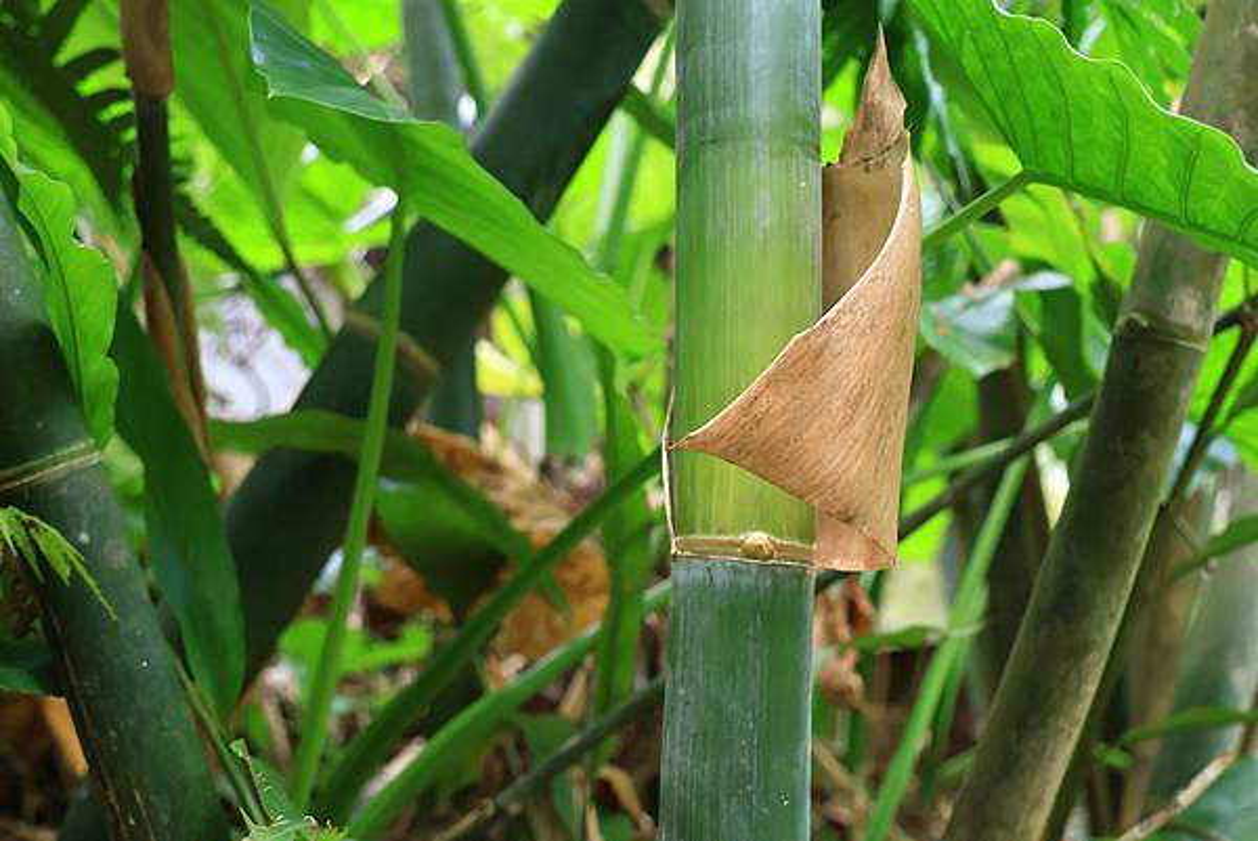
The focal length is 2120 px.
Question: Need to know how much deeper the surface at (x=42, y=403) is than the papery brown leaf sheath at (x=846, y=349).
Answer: 0.7 ft

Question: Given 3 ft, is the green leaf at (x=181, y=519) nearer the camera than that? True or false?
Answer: false

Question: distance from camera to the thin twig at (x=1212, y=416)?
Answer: 5.2 ft

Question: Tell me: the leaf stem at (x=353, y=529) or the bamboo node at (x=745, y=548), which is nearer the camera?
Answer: the bamboo node

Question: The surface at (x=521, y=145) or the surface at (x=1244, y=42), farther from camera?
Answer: the surface at (x=521, y=145)

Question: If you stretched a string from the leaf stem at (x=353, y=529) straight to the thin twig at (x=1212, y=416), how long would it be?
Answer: 2.1 ft

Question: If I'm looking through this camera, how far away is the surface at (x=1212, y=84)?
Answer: 4.7 ft

